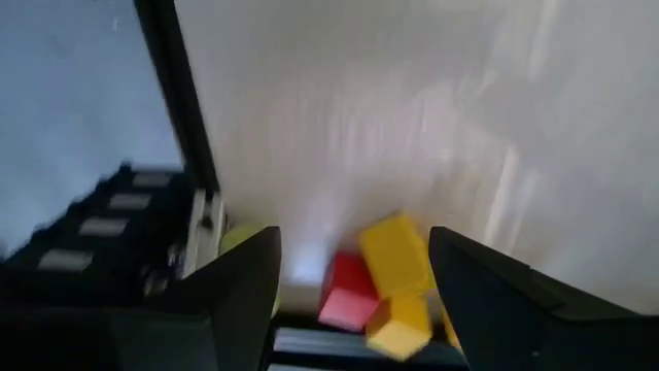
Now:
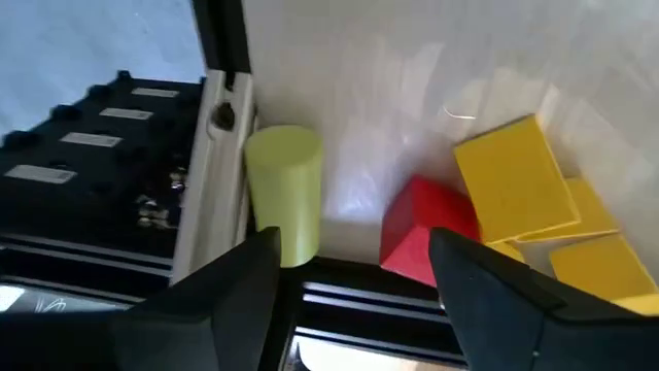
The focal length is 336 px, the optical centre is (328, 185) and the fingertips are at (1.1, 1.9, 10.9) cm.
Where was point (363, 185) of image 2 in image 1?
[303, 259]
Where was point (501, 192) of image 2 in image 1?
[387, 261]
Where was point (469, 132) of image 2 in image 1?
[367, 221]
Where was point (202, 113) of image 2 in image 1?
[192, 222]
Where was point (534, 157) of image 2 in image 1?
[404, 237]
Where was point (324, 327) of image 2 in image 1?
[290, 362]
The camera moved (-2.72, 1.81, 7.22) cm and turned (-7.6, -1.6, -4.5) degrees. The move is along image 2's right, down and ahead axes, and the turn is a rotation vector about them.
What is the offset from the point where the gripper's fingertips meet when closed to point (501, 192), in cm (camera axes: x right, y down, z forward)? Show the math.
Match in image 1: (387, 261)
Lens distortion: small
Without the rotation = (387, 261) rotated by (7.6, 1.6, 4.5) degrees = (391, 220)
Shift in x = 391 - 501 = -110 px
Pixels from centre = 391 - 328 = 63 px
Depth = (focal length * move right - pixels from centre * move ahead) / shift = (336 * (-2.72) - 63 * 7.22) / (-110) = (-913.92 - 454.86) / (-110) = -1368.78 / (-110) = 12.4 cm
Right of the camera = (x - centre x) * depth / focal length = (501 - 328) * 12.4 / 336 = 6.4 cm
Down from the camera = (y - centre y) * depth / focal length = (192 - 185) * 12.4 / 336 = 0.3 cm
Offset = (right, down, depth) - fingertips = (6.4, 0.3, 12.4) - (1.1, 1.9, 10.9) = (5.3, -1.6, 1.5) cm
Between the fingers? no
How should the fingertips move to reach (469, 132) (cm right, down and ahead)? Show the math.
Match in image 1: (367, 221)
Lens distortion: small
Without the rotation = (367, 221) rotated by (7.6, 1.6, 4.5) degrees = (375, 180)
Shift in x = 375 - 469 = -94 px
Pixels from centre = 375 - 328 = 47 px
Depth = (focal length * move right - pixels from centre * move ahead) / shift = (336 * (-2.72) - 47 * 7.22) / (-94) = (-913.92 - 339.34) / (-94) = -1253.26 / (-94) = 13.3 cm
Right of the camera = (x - centre x) * depth / focal length = (469 - 328) * 13.3 / 336 = 5.6 cm
Down from the camera = (y - centre y) * depth / focal length = (132 - 185) * 13.3 / 336 = -2.1 cm
Offset = (right, down, depth) - fingertips = (5.6, -2.1, 13.3) - (1.1, 1.9, 10.9) = (4.5, -4.0, 2.4) cm
Between the fingers? no
